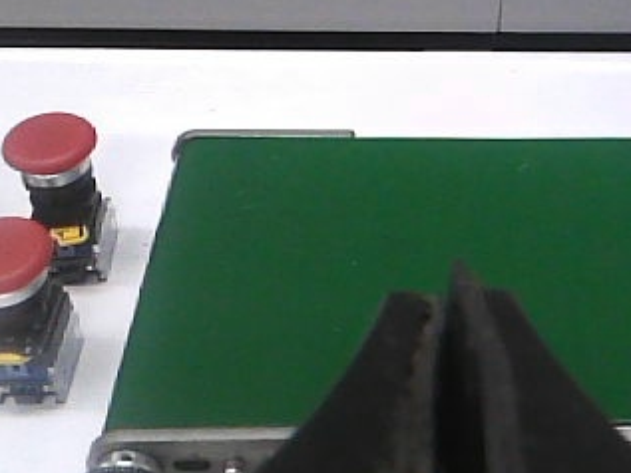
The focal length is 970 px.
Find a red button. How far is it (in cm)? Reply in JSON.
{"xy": [50, 144], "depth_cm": 41.7}
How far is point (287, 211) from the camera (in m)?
0.399
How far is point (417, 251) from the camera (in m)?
0.385
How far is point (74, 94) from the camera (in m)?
0.564
